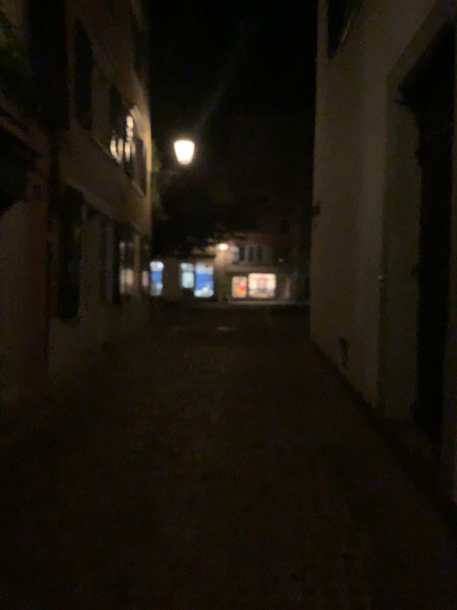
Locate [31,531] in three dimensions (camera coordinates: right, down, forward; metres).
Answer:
(-1.11, 1.31, 2.90)

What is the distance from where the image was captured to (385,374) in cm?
452

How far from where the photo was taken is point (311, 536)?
9.47 feet

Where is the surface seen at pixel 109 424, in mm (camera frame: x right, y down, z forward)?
(-1086, 1157, 4734)

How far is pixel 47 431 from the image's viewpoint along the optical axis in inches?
176

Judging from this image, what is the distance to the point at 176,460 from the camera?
156 inches

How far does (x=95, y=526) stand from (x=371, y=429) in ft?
8.75

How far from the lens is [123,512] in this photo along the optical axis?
3154 millimetres

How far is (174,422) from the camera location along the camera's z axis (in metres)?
4.84

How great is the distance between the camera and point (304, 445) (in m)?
4.25

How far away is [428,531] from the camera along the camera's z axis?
2930 millimetres

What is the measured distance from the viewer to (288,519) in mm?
3066

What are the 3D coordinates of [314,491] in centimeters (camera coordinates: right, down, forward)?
(58, 129, 344)

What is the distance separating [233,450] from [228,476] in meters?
0.49

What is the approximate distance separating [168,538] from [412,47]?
3822 millimetres
